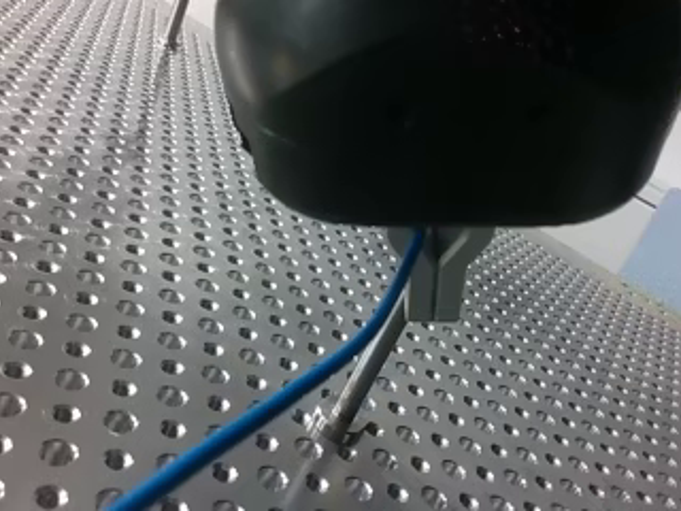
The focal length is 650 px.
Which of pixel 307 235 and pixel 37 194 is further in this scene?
pixel 307 235

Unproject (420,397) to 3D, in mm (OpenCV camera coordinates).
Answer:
(32, 57, 258)

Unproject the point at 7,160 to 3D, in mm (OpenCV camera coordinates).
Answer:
(-141, -40, 287)

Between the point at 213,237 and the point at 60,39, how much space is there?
0.863 ft

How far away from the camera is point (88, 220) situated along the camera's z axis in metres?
0.272

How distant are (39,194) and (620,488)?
26.8 centimetres

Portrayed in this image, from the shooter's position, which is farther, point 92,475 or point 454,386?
point 454,386

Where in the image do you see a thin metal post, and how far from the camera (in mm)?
(358, 377), 210 mm

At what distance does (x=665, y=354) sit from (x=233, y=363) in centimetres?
35.0

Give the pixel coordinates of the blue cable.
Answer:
(279, 401)

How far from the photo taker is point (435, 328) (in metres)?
0.321

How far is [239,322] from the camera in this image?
0.252m

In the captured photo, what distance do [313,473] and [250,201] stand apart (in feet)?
0.654

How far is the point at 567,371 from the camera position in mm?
345

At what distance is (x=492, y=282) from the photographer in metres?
0.426

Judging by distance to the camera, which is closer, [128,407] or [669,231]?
[128,407]

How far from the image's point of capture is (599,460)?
0.274 metres

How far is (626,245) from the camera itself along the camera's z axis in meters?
0.987

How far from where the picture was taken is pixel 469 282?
40.5 centimetres
